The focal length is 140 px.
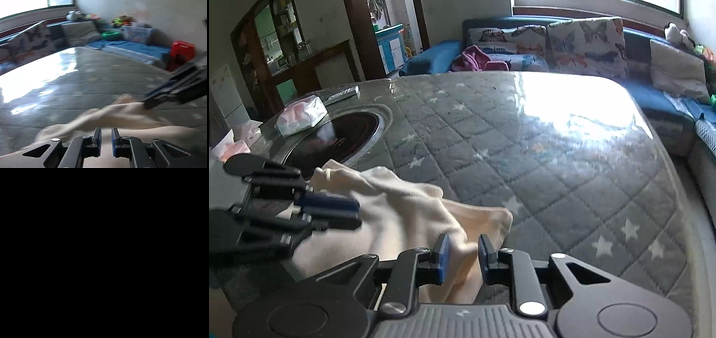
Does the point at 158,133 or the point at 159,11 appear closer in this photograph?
the point at 158,133

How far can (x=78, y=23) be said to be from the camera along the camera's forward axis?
2072 mm

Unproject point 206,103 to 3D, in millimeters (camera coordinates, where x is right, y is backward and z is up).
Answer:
(255, -269, -43)

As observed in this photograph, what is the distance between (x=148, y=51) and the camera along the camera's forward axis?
162.9 cm

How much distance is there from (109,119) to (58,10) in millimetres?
2934

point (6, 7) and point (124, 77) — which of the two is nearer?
point (124, 77)

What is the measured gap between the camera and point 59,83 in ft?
1.185

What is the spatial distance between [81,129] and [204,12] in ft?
6.665

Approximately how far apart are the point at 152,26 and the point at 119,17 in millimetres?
598

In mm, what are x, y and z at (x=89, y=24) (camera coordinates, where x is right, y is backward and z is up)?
(-238, -2194, 1018)

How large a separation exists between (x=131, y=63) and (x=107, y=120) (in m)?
0.313

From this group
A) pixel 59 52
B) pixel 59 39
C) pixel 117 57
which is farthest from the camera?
pixel 59 39

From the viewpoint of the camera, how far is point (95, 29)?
89.73 inches

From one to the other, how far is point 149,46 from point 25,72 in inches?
67.51

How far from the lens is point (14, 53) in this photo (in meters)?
1.452

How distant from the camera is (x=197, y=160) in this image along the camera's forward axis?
5.5 cm

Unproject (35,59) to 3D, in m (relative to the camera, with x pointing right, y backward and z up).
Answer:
(-0.867, -1.611, 0.336)

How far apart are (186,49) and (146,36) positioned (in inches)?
24.32

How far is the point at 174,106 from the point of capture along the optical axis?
0.267 metres

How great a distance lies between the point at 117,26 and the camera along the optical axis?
7.193 ft

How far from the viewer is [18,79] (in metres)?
0.395

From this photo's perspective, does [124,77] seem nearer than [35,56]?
Yes

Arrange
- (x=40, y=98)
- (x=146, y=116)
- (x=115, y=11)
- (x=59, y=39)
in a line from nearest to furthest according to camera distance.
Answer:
1. (x=146, y=116)
2. (x=40, y=98)
3. (x=59, y=39)
4. (x=115, y=11)
